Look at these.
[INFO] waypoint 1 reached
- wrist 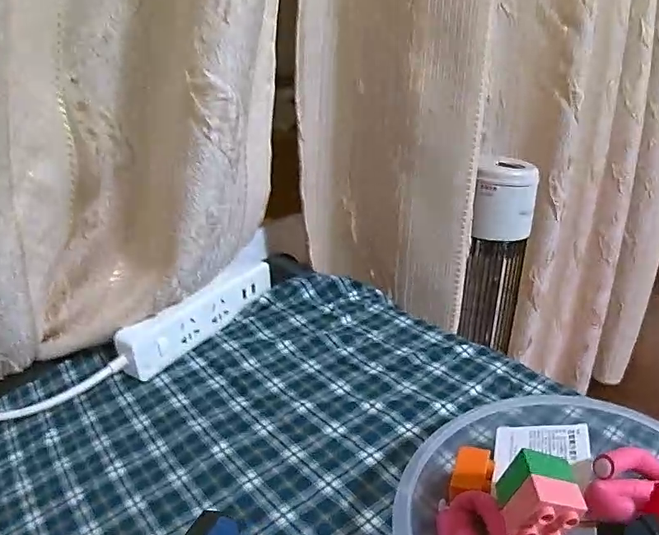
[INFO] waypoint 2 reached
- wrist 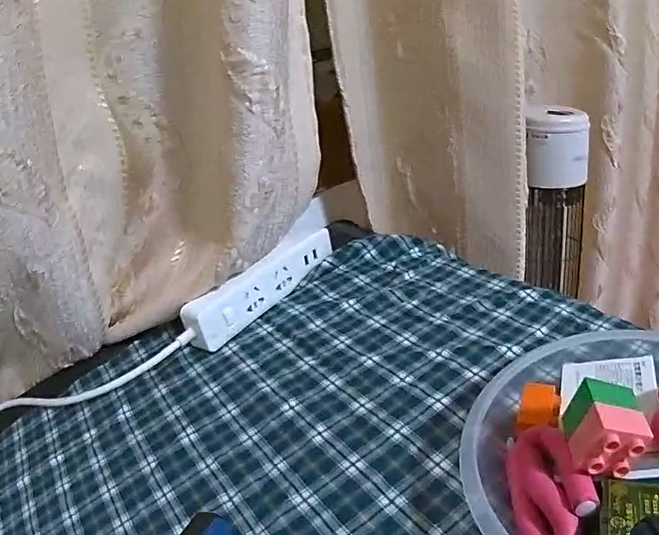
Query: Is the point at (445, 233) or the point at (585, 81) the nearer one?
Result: the point at (445, 233)
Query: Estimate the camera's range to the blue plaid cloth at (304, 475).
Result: 11.8 inches
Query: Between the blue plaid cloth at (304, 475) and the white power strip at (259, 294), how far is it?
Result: 8.7 inches
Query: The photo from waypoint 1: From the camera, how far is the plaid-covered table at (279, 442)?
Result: 13.6 inches
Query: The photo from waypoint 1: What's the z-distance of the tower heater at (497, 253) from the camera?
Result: 26.7 inches
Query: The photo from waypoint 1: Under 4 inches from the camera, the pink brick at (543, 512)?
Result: no
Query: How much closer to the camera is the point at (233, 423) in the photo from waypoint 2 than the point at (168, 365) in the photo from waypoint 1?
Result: 3.3 inches
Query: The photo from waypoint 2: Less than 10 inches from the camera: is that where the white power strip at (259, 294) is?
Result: no
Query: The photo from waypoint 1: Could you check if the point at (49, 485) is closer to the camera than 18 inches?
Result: yes
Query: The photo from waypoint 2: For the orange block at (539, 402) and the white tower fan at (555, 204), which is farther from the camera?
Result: the white tower fan
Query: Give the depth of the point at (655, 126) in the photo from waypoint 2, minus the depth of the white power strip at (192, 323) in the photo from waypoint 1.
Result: 19.7 inches
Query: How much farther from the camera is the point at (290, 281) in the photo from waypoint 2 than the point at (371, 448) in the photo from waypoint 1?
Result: 7.4 inches
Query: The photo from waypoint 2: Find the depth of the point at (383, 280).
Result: 20.0 inches
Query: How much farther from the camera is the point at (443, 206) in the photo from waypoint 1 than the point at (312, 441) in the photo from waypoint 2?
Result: 10.5 inches
